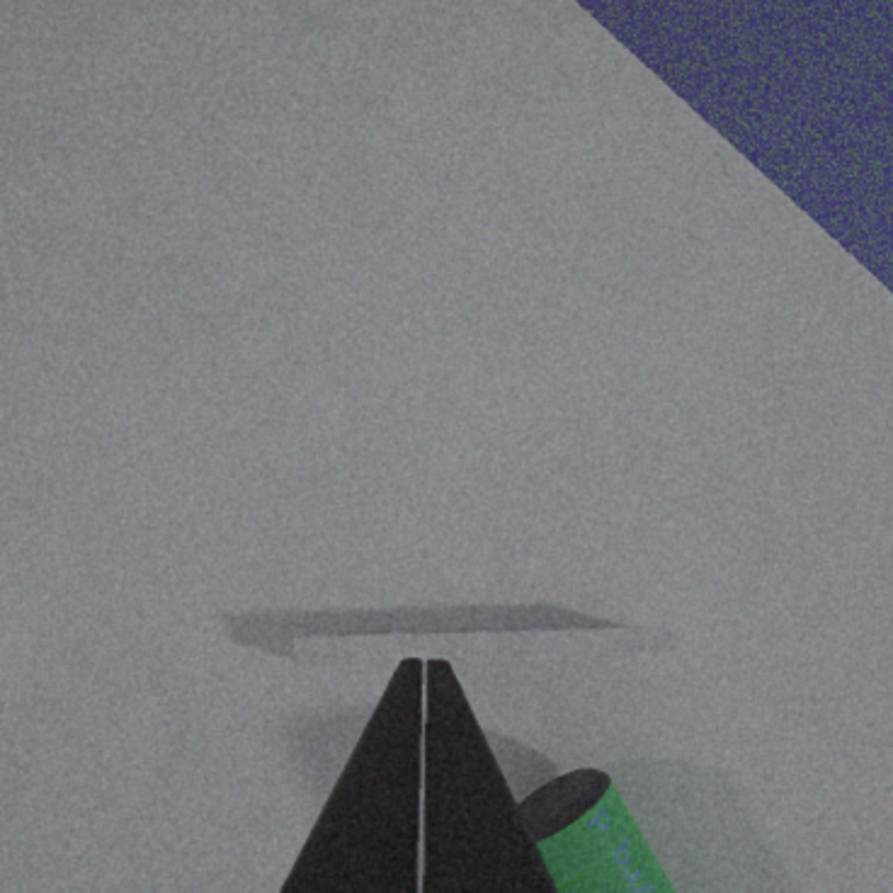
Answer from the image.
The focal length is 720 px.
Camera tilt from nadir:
11 degrees
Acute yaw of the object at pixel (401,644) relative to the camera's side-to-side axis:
2 degrees
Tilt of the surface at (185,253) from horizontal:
0 degrees
